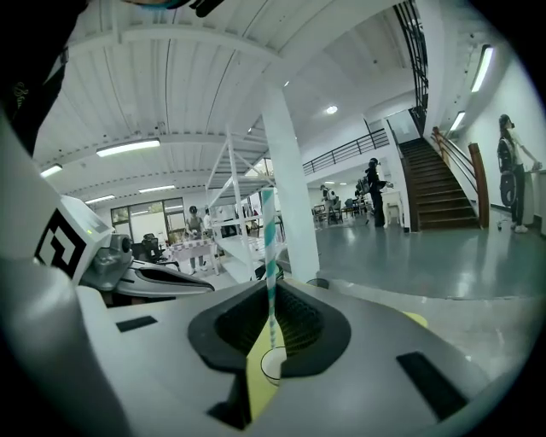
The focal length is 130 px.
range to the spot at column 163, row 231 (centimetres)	451
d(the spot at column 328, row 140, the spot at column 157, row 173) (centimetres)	794
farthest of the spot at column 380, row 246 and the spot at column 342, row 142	spot at column 342, row 142
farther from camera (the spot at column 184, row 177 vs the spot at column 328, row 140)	spot at column 328, row 140
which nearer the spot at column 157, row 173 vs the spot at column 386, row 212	spot at column 386, row 212
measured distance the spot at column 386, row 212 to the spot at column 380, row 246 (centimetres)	135
